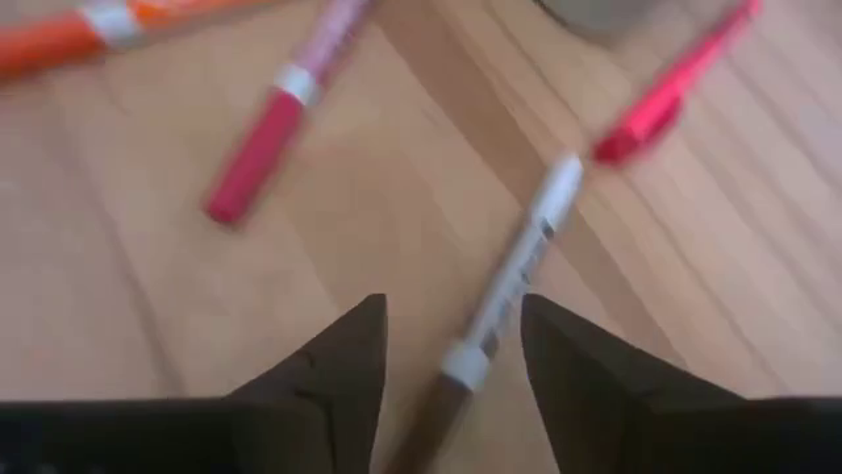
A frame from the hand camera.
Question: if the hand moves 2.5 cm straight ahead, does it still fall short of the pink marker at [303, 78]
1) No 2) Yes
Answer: 2)

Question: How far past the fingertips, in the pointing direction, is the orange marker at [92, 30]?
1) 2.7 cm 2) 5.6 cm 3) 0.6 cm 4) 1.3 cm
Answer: 2)

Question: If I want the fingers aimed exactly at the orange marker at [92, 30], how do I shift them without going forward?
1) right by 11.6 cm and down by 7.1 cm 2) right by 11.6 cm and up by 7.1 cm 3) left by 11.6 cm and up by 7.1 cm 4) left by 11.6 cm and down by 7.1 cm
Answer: 3)

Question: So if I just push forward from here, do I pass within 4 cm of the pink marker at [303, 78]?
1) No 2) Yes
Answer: 1)

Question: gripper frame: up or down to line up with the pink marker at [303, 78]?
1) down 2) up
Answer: 2)

